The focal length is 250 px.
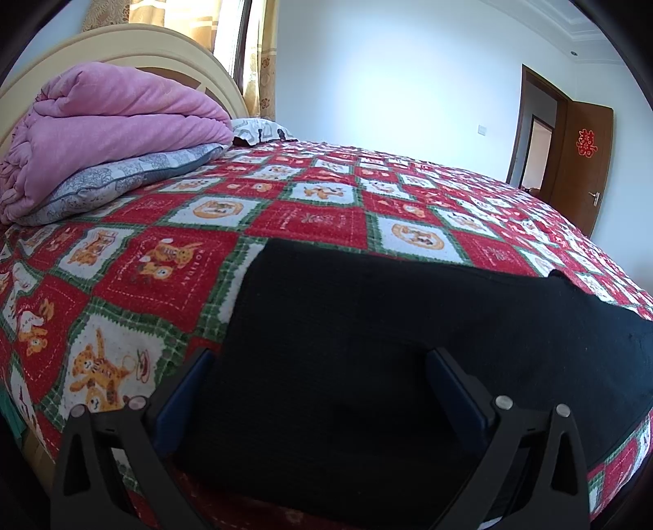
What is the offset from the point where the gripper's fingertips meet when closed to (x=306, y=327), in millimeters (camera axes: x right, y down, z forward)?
(-5, -14, -27)

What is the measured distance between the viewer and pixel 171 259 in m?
0.157

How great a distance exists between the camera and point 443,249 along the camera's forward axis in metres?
0.203

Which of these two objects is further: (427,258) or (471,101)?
(471,101)

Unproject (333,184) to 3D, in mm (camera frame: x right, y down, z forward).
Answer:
(20, -129, 327)

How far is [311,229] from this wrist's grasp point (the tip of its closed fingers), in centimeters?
10.6

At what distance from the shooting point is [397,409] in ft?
0.281

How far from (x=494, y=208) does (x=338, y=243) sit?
56.9cm

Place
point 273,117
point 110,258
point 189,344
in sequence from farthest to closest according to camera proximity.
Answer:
point 273,117 > point 110,258 > point 189,344

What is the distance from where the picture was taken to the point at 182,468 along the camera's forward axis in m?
0.062

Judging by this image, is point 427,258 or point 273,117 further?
point 273,117

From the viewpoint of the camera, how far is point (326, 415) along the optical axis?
81mm

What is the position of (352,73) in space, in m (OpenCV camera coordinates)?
(0.303, -1.853, 1.675)

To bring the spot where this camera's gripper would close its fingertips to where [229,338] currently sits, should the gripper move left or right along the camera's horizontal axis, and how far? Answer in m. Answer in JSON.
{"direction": "left", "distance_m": 0.038}

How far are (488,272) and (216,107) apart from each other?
2.126 ft

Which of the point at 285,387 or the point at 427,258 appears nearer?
the point at 285,387

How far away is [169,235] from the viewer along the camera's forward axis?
181 millimetres

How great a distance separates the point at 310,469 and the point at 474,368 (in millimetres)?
86

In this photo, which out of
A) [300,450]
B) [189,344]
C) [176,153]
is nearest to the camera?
[300,450]

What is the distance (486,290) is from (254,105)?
178.2 centimetres

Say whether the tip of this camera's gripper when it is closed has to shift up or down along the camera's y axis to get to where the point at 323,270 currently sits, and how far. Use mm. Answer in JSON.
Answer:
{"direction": "up", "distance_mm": 38}

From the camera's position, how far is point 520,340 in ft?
0.348

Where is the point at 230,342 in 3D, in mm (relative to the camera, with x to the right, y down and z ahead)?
(-37, 27, 98)

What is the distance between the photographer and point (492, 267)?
18.9cm

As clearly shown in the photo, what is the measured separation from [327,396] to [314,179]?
33.3cm

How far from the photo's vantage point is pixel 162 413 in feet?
0.186

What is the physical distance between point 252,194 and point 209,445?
264mm
